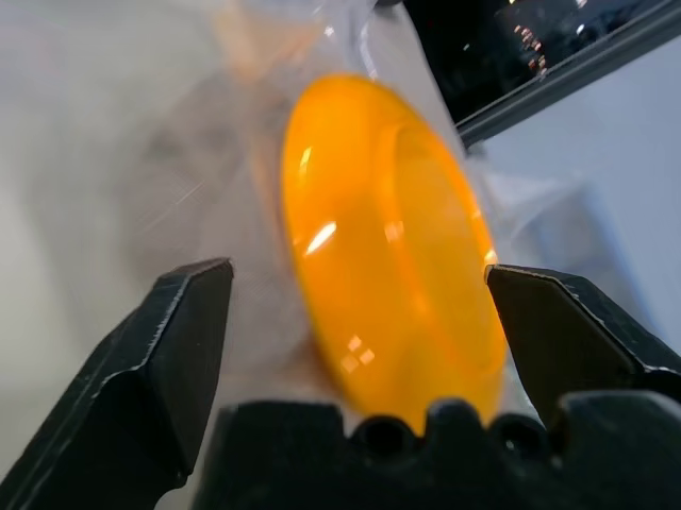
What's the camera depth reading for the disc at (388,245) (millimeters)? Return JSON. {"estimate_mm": 152}
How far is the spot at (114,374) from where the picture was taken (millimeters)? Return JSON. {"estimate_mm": 58}
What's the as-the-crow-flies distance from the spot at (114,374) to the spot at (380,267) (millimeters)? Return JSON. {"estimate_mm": 102}
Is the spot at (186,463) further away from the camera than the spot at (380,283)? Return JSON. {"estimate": false}
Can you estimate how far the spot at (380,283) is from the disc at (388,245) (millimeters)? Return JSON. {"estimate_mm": 15}
